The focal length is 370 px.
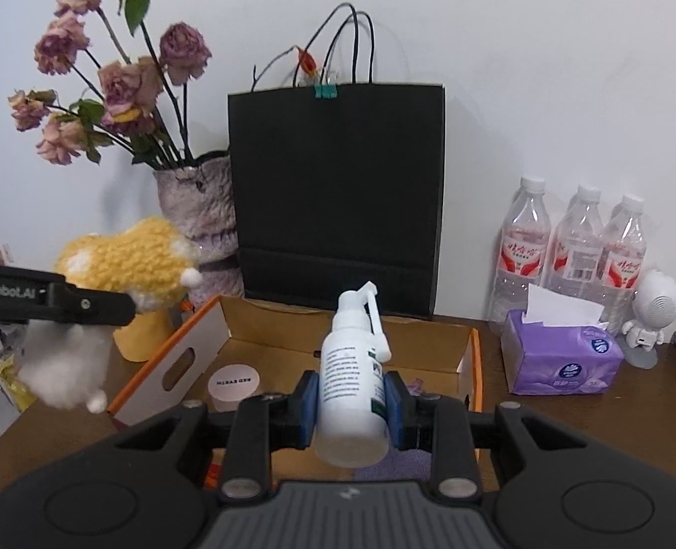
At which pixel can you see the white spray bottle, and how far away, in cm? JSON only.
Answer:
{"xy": [353, 376], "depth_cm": 12.9}

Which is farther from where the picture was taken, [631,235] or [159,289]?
[631,235]

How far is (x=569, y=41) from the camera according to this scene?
1.053ft

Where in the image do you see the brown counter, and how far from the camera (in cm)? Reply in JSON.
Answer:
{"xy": [598, 421], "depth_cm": 32.0}

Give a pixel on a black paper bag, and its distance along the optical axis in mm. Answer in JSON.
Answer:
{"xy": [336, 193], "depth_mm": 397}

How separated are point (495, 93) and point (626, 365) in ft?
1.353

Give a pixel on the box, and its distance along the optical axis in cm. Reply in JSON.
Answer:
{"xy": [285, 335], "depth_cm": 46.5}

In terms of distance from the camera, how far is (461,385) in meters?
0.377

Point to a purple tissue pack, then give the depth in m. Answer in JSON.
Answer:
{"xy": [561, 362], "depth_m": 0.342}

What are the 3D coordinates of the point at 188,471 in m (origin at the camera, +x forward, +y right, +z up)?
(0.066, -0.032, -0.042)

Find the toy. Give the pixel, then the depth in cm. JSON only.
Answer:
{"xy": [118, 273], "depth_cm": 18.3}

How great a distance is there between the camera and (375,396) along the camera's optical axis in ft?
0.403

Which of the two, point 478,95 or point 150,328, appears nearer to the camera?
point 478,95

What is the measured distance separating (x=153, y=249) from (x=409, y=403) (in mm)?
164

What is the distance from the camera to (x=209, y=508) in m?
0.049

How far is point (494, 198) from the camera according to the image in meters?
0.454

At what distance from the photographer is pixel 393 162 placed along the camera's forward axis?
0.359 metres

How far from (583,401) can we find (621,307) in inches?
5.85

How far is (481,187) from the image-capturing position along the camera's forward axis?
0.454 meters

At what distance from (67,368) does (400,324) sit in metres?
0.336

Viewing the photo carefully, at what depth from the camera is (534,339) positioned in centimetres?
36.5

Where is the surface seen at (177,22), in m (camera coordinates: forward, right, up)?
(0.467, -0.271, 0.426)

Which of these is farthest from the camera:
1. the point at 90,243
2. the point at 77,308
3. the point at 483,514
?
the point at 90,243
